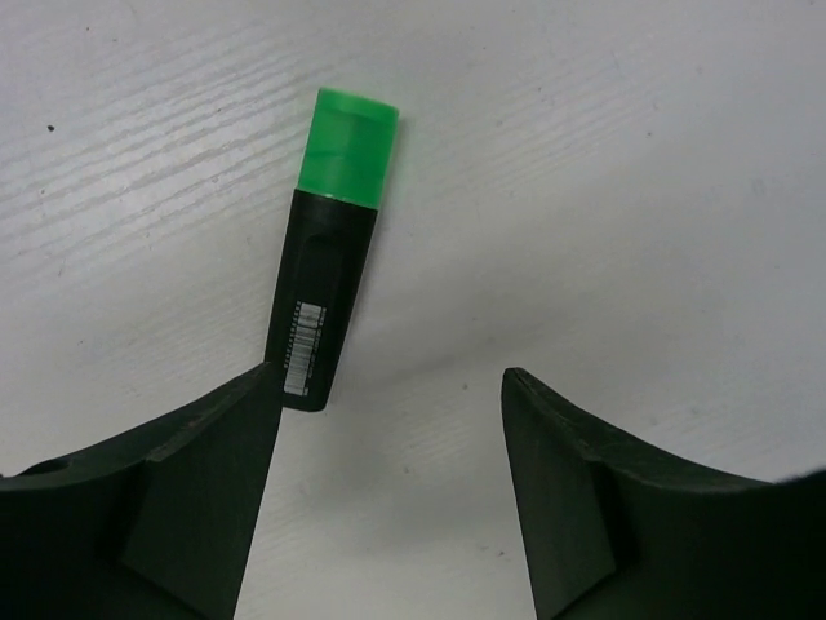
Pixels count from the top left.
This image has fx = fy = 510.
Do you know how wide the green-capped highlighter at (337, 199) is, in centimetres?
Maybe 2.6 centimetres.

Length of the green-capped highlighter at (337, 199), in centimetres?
Maybe 10.3 centimetres.

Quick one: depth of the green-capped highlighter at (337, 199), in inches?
I'd say 6.1 inches.

